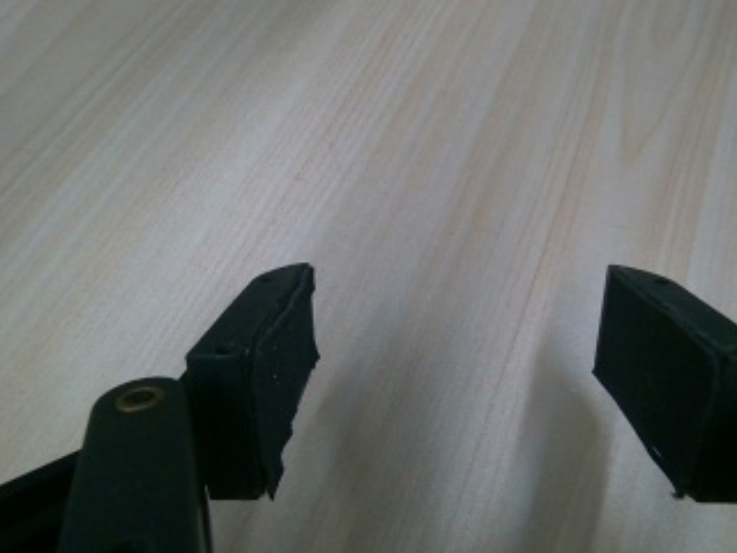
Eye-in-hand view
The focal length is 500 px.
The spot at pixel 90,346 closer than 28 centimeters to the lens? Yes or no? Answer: yes
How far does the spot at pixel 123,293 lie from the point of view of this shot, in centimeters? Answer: 13.3 centimeters
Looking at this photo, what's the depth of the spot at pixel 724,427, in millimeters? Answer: 63 millimeters
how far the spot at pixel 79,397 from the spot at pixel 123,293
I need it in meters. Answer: 0.027 meters
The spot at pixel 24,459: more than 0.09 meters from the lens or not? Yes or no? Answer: yes
